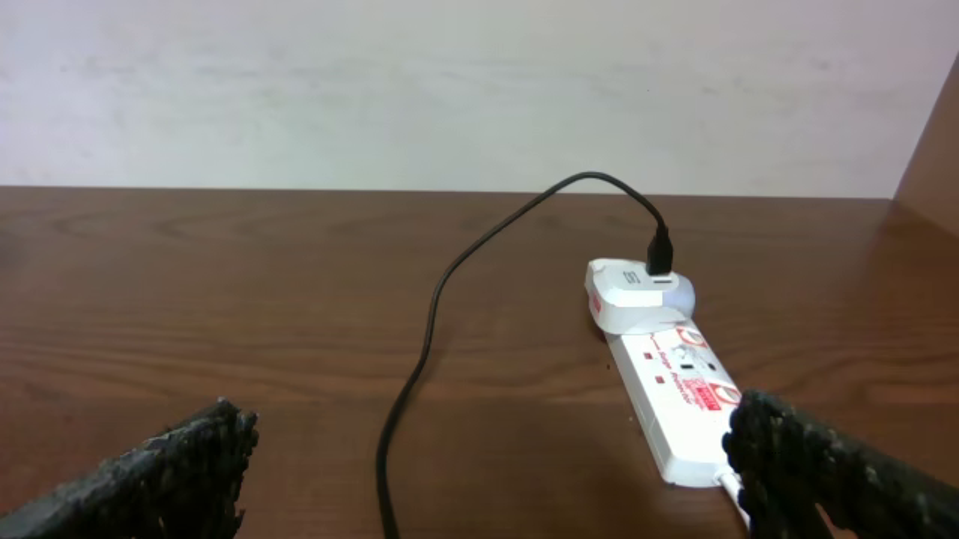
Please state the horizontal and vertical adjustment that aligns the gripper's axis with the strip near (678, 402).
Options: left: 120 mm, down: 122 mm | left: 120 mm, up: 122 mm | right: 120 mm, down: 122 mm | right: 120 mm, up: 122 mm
right: 120 mm, down: 122 mm
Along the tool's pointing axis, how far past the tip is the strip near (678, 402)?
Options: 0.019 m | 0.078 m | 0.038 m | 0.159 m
0.159 m
